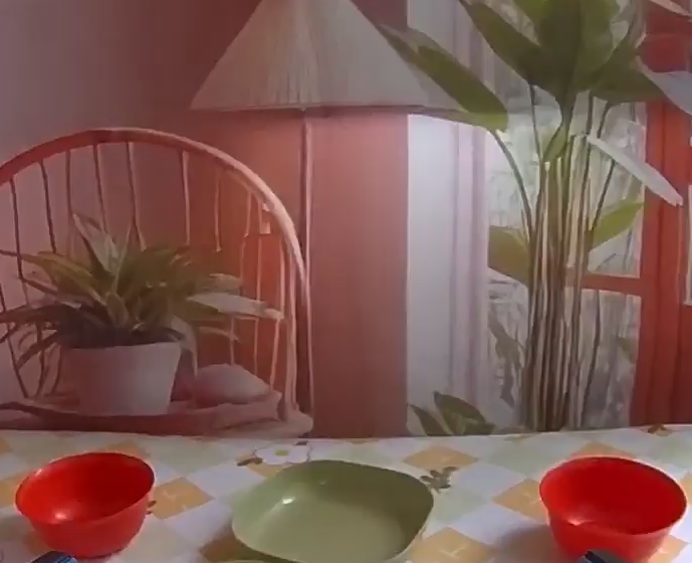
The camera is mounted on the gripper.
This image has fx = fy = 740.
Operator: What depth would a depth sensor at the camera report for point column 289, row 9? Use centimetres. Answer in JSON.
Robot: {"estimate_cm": 73.3}
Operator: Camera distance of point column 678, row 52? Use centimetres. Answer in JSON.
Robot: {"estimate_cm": 79.1}
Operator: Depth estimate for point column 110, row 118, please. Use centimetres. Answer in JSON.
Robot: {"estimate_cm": 73.8}
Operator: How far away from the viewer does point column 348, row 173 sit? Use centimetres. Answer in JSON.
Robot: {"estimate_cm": 79.5}
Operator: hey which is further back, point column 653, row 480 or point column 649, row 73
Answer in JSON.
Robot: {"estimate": "point column 649, row 73"}
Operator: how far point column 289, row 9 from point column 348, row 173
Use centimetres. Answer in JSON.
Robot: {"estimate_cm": 18.5}
